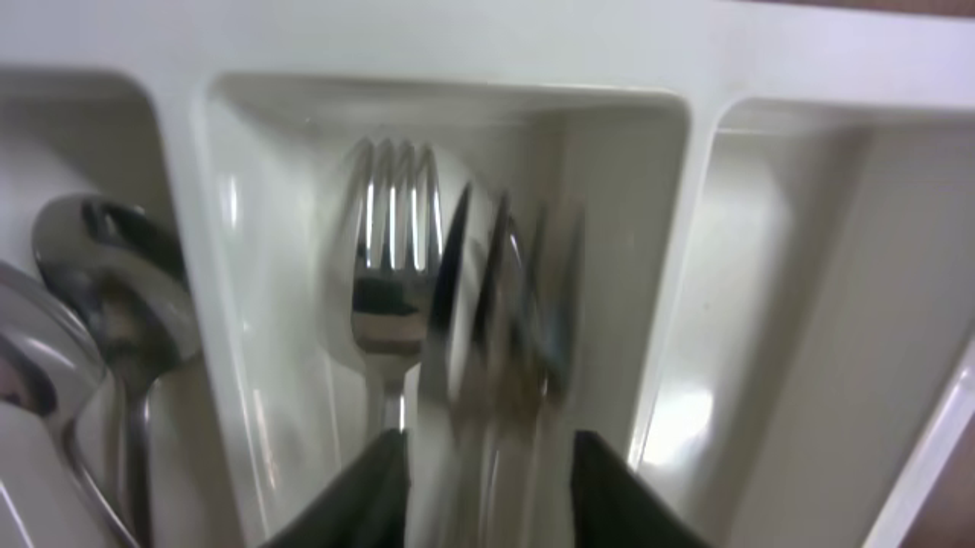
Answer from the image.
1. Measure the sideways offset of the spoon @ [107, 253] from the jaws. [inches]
Left: 3.5 in.
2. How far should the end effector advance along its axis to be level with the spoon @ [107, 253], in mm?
35 mm.
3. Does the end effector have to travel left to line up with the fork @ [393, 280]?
Yes.
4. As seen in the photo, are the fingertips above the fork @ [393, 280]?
No.
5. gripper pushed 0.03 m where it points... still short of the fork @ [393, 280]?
Yes.
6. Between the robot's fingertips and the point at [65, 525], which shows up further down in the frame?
The point at [65, 525].
